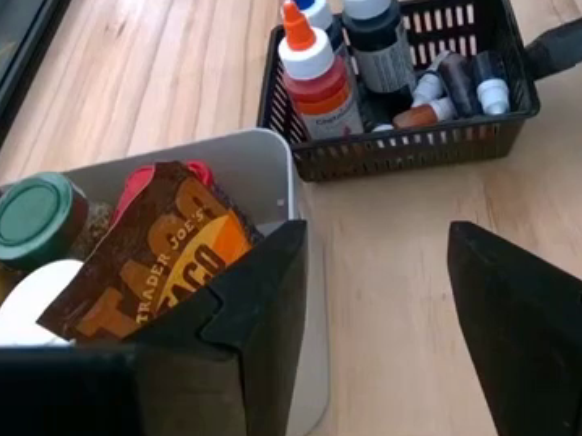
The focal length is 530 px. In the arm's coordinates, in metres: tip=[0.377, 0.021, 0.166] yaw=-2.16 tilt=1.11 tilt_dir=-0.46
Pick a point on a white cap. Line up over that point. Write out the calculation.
White cap: at (367, 4)
Spot straight below the gripper: below the image
Gap right in the image ≈ -0.008 m
Gap up in the image ≈ 0.192 m
Image right, in the arm's axes = (cos(yaw), sin(yaw)) = (cos(-2.16), sin(-2.16)) = (-0.556, -0.831)
Image up, in the arm's axes = (-sin(yaw), cos(yaw)) = (0.831, -0.556)
Move = gap right * image right + gap up * image up = -0.008 * (-0.556, -0.831) + 0.192 * (0.831, -0.556) = (0.164, -0.100) m
New position = tip + move = (0.377, 0.021) + (0.164, -0.100) = (0.541, -0.079) m
Distance to move = sqrt(0.164^2 + (-0.100)^2) = 0.192 m
Lined up already (within 0.02 m)? 0.192 >= 0.02, so no
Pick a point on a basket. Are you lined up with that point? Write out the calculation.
Basket: at (461, 21)
Spot straight below the gripper: below the image
Gap right in the image ≈ 0.044 m
Gap up in the image ≈ 0.233 m
Image right, in the arm's axes = (cos(yaw), sin(yaw)) = (cos(-2.16), sin(-2.16)) = (-0.556, -0.831)
Image up, in the arm's axes = (-sin(yaw), cos(yaw)) = (0.831, -0.556)
Move = gap right * image right + gap up * image up = 0.044 * (-0.556, -0.831) + 0.233 * (0.831, -0.556) = (0.169, -0.166) m
New position = tip + move = (0.377, 0.021) + (0.169, -0.166) = (0.546, -0.145) m
Distance to move = sqrt(0.169^2 + (-0.166)^2) = 0.237 m
Lined up (within 0.02 m)? 0.237 >= 0.02, so no
